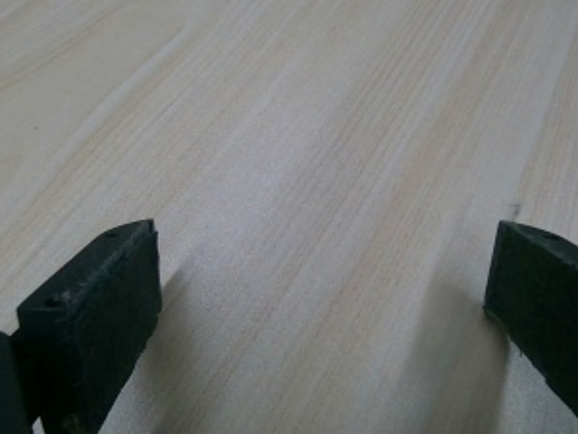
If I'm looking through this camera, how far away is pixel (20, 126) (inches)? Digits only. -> 5.1
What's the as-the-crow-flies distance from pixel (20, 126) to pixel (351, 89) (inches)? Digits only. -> 4.1
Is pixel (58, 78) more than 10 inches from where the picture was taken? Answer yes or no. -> no
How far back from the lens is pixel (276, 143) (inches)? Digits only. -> 5.0
